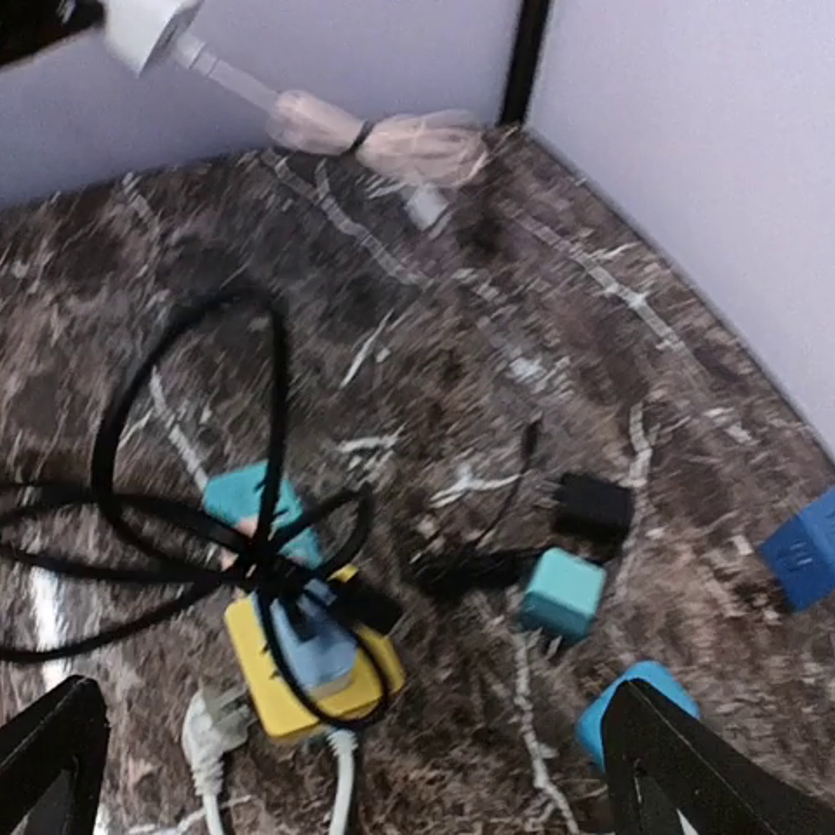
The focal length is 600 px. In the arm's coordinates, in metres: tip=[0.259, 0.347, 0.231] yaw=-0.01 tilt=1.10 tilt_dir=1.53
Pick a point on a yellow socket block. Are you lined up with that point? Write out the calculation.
Yellow socket block: at (286, 721)
Where the gripper would land if lowered vertically: (329, 781)
Error right in the picture: about -0.019 m
Error up in the picture: about 0.020 m
Picture right, in the arm's axes = (cos(yaw), sin(yaw)) = (cos(-0.01), sin(-0.01)) = (1.000, -0.010)
Picture up, in the arm's axes = (-sin(yaw), cos(yaw)) = (0.010, 1.000)
Move = error right * picture right + error up * picture up = -0.019 * (1.000, -0.010) + 0.020 * (0.010, 1.000) = (-0.019, 0.020) m
Target = tip + move = (0.259, 0.347) + (-0.019, 0.020) = (0.240, 0.367) m
Distance to move = sqrt((-0.019)^2 + 0.020^2) = 0.028 m
Lined up (within 0.02 m)? 0.028 >= 0.02, so no
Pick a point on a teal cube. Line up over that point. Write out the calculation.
Teal cube: at (567, 583)
Where the gripper would land if lowered vertically: (329, 781)
Error right in the picture: about 0.133 m
Error up in the picture: about 0.103 m
Picture right, in the arm's axes = (cos(yaw), sin(yaw)) = (cos(-0.01), sin(-0.01)) = (1.000, -0.010)
Picture up, in the arm's axes = (-sin(yaw), cos(yaw)) = (0.010, 1.000)
Move = error right * picture right + error up * picture up = 0.133 * (1.000, -0.010) + 0.103 * (0.010, 1.000) = (0.134, 0.102) m
Target = tip + move = (0.259, 0.347) + (0.134, 0.102) = (0.393, 0.449) m
Distance to move = sqrt(0.134^2 + 0.102^2) = 0.168 m
Already lined up (within 0.02 m)? 0.168 >= 0.02, so no
